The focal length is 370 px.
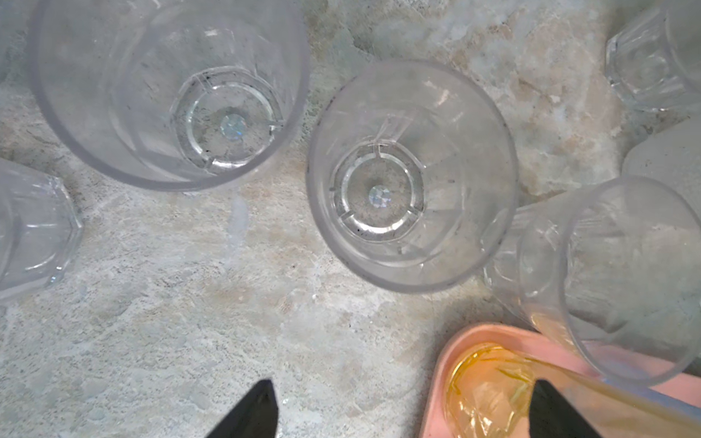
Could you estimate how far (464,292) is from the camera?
231 millimetres

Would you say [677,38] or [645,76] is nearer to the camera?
[677,38]

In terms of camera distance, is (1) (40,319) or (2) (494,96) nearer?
(1) (40,319)

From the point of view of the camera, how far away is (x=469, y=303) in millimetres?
231

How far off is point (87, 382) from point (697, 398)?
382 mm

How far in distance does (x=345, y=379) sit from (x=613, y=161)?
23.2 cm

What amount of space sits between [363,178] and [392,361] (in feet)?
0.339

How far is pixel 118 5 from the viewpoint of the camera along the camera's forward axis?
0.146 m

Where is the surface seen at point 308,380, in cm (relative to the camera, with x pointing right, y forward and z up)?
(-2.1, 22.0, -8.4)

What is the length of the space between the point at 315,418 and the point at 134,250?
0.423ft

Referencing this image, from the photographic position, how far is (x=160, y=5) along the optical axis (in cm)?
15.9

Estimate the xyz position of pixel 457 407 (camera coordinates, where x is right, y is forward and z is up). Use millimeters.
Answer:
(61, 207, -97)

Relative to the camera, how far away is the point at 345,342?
0.223m

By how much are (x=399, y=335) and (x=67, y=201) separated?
7.31 inches

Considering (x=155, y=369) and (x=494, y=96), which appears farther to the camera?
(x=494, y=96)

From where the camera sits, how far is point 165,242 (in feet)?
0.704

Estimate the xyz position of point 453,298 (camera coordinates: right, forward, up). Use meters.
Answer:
(0.066, 0.230, -0.046)

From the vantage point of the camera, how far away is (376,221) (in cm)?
22.2

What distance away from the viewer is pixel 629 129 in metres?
0.243

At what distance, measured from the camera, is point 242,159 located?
8.60 inches

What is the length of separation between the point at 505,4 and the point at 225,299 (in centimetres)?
25.1
